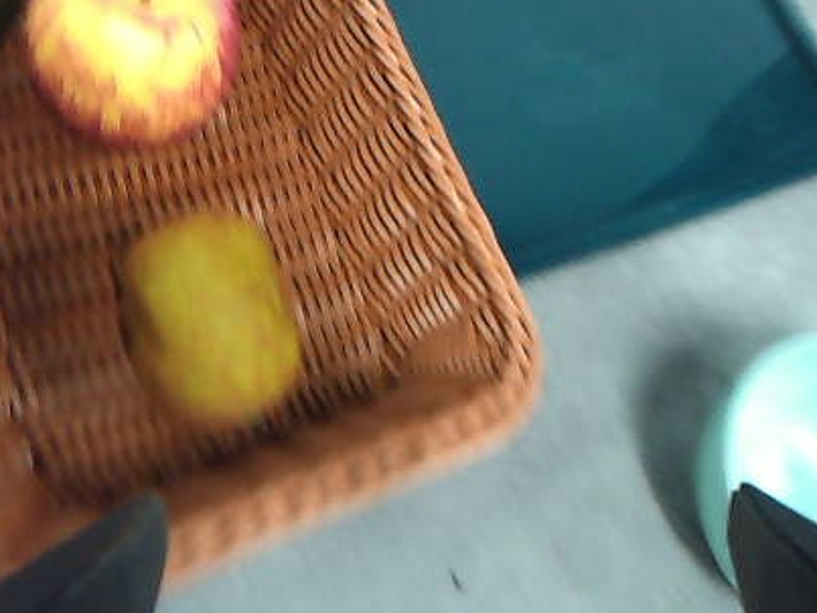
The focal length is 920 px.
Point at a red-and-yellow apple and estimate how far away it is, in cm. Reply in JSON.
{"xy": [130, 23], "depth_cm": 29.1}
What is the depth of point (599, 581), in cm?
35.9
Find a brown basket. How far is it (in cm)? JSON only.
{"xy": [394, 210], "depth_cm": 34.0}
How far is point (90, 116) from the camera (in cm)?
30.8
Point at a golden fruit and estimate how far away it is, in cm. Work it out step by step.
Location: (207, 317)
Edges: (128, 350), (289, 297)
Span in the image = √((289 - 128)² + (350 - 297)²) = 169 px
True span ≈ 5.4 cm
Depth = focal length × true span / span in the image = 920 × 5.4 / 169 = 29.4 cm
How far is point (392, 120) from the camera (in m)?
0.34
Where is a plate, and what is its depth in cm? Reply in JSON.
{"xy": [611, 80], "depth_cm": 44.7}
